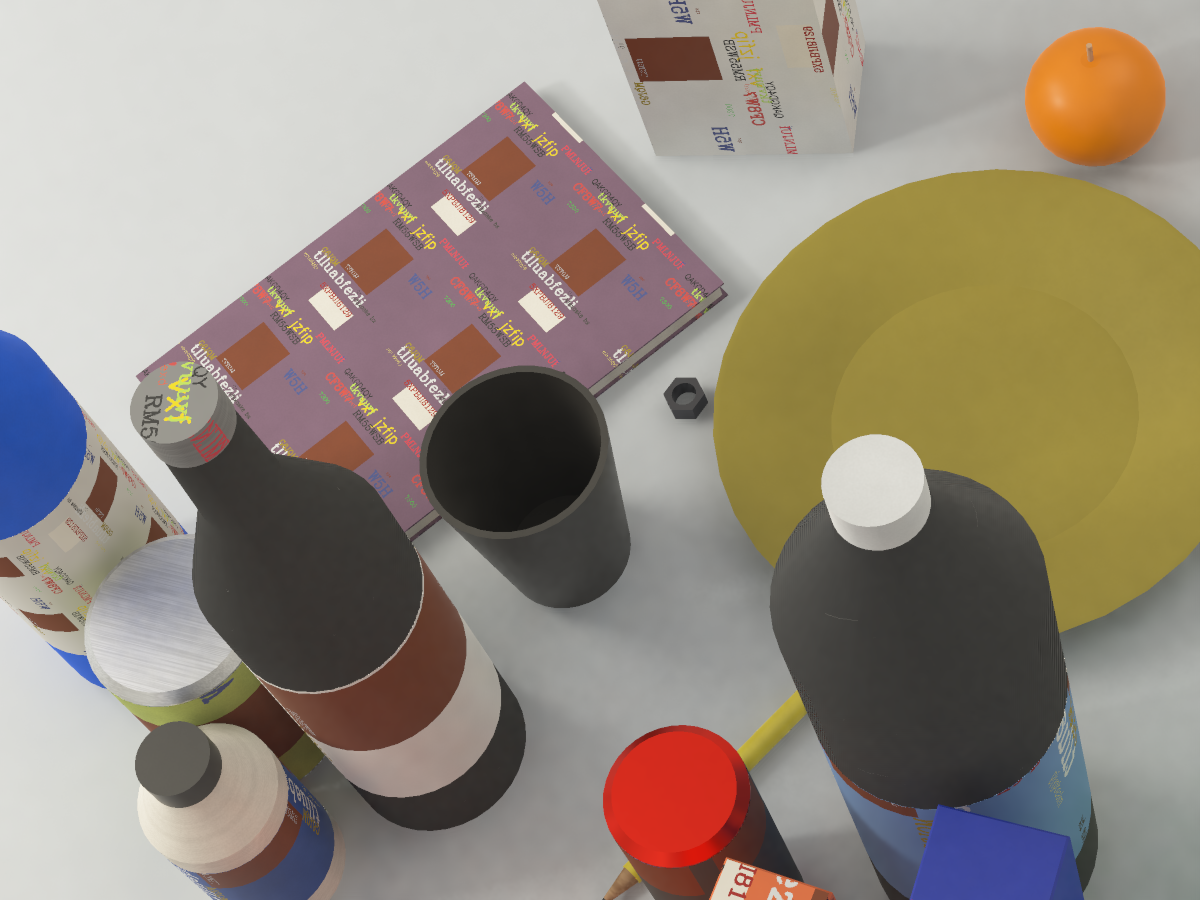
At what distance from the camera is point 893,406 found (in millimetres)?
1121

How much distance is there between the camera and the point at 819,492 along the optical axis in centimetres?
110.5

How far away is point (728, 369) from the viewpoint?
112.8 cm

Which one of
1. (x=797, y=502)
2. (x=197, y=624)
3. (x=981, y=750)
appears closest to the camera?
(x=981, y=750)

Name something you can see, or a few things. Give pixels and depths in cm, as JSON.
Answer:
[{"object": "book", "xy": [452, 299], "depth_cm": 119.1}, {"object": "cup", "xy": [526, 478], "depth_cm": 112.2}]

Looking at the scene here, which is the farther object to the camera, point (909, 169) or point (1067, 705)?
point (909, 169)

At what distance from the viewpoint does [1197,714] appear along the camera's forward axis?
40.58 inches

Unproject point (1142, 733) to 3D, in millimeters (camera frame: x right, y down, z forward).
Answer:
(213, 111, 1032)

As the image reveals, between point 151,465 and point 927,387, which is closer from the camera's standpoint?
point 927,387

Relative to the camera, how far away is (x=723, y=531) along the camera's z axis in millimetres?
1116

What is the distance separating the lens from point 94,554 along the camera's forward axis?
1.05m

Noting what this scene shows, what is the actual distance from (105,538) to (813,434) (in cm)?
30.0

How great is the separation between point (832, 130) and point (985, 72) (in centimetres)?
7.9

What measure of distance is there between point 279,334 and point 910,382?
0.29 m

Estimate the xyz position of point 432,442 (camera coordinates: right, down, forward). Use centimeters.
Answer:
(-6.8, -0.3, 106.3)

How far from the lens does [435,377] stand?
3.850ft

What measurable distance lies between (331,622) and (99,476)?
167mm

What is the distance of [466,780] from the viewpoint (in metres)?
1.05
